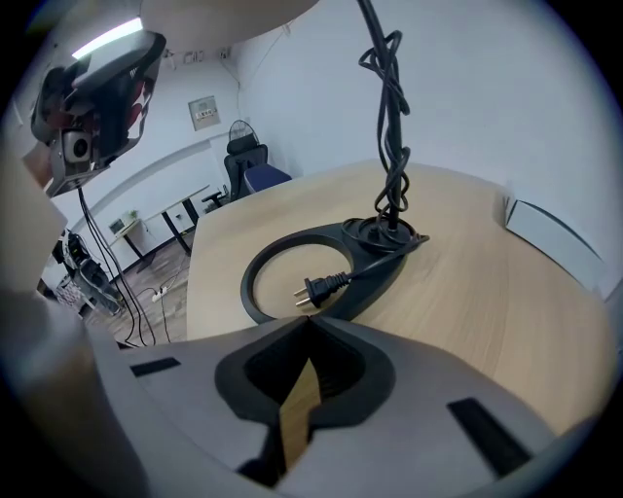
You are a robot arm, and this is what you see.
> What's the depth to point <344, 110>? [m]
0.783 metres
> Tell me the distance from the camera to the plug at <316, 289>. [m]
0.129 metres
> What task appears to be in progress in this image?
Possibly handling a power cord
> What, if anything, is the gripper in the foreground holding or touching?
Nothing apparent
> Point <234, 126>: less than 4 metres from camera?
Yes
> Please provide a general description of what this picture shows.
A wide-angle view from a gripper shows a wooden tabletop bearing a black stand with a ring-shaped base and a cord wound around its pole, with an office chair and desks in the room behind.
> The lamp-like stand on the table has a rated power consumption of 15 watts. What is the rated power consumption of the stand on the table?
15 watts
